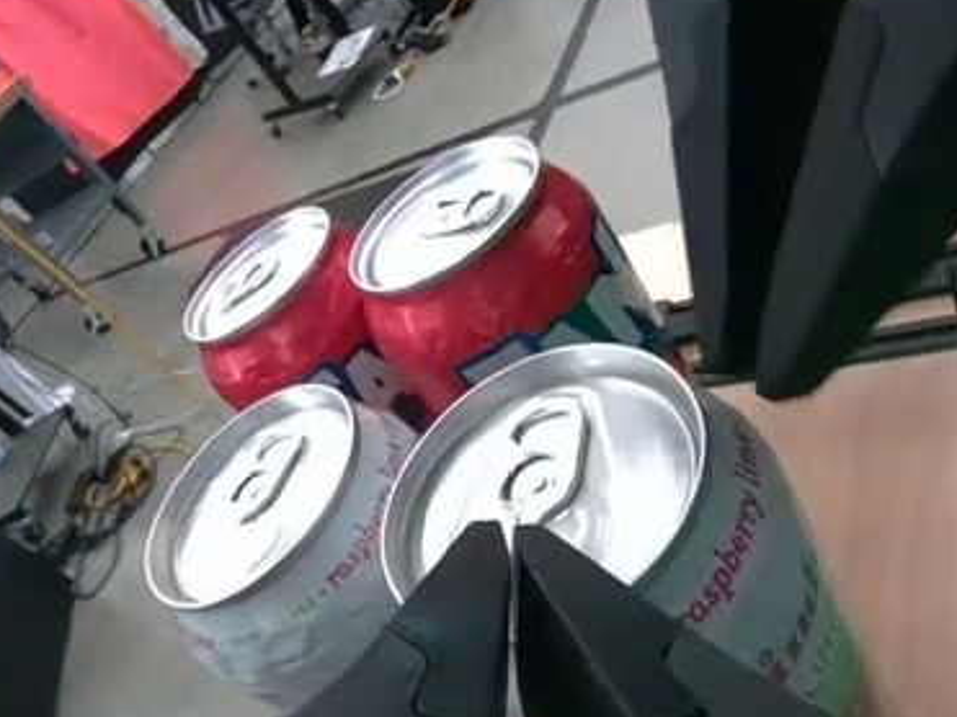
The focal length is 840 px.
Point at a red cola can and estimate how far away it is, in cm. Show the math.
Position in the image: (491, 266)
Opposite edges: (370, 323), (612, 234)
Span in pixels = sqrt((612 - 370)^2 + (323 - 234)^2) = 258 px
True span ≈ 6.0 cm
Distance = focal length * true span / span in pixels = 840 * 6.0 / 258 = 19.5 cm
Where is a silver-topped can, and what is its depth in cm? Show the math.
Position in the image: (261, 548)
Opposite edges: (198, 660), (383, 414)
Span in pixels = sqrt((383 - 198)^2 + (660 - 414)^2) = 308 px
True span ≈ 5.8 cm
Distance = focal length * true span / span in pixels = 840 * 5.8 / 308 = 15.8 cm
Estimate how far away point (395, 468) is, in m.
0.155
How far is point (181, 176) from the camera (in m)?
4.565
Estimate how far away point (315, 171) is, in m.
3.592
